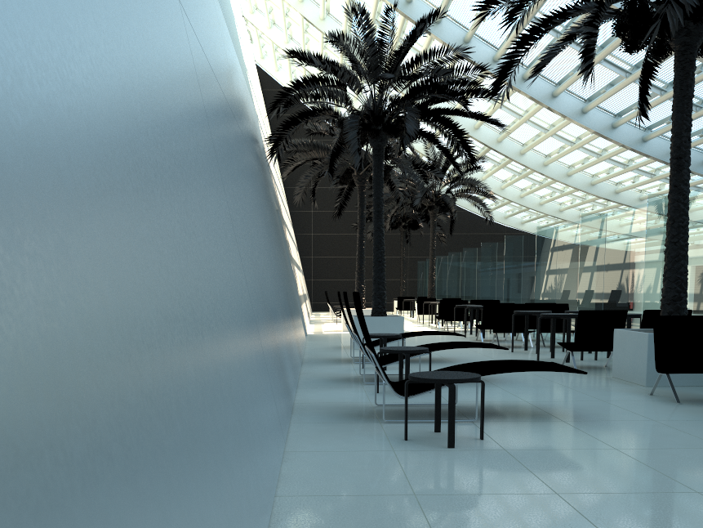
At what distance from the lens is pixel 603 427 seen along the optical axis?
19.6ft

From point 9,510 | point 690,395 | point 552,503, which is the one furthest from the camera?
point 690,395

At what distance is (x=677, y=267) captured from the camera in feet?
29.9

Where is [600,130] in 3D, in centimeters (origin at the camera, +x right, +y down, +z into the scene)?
(699, -366, 2110)

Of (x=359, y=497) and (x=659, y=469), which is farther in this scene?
(x=659, y=469)

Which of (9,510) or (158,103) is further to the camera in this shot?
(158,103)

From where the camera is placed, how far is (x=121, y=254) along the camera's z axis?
1930 millimetres

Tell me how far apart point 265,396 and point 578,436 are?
2.62 meters

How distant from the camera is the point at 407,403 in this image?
5.44 metres

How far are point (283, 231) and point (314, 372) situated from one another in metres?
9.03

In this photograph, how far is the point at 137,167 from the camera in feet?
8.00

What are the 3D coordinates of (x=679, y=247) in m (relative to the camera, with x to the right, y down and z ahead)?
(4.09, -0.18, 9.13)

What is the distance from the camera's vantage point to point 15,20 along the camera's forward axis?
1585 millimetres

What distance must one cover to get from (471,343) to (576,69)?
12571 millimetres

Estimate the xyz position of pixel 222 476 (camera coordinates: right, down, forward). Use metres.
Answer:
(-0.48, 0.78, 2.52)

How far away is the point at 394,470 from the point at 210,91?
3496 mm

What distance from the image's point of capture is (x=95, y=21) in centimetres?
237

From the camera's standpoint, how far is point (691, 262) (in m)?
11.1

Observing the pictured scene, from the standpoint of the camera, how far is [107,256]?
1.79 meters

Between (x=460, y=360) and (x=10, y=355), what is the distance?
1118 centimetres

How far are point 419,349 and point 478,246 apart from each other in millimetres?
32538

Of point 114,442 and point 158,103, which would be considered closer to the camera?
point 114,442

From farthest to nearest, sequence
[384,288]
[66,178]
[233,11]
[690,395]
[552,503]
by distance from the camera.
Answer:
[233,11]
[384,288]
[690,395]
[552,503]
[66,178]
